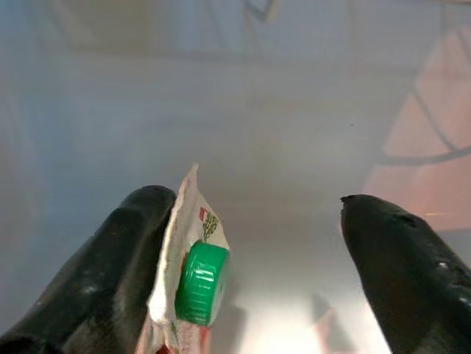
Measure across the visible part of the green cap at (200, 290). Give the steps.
Actual span ≈ 2.2 cm
Edges: (192, 322), (212, 245)
Span in the image = √((212 − 192)² + (322 − 245)²) = 80 px
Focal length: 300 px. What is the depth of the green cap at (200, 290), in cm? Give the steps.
Distance = focal length × actual span / span in the image = 300 × 2.2 / 80 = 8.2 cm
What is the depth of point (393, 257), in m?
0.070
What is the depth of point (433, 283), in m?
0.060
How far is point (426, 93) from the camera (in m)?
0.204
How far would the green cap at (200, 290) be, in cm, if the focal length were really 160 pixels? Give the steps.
Distance = focal length × actual span / span in the image = 160 × 2.2 / 80 = 4.4 cm
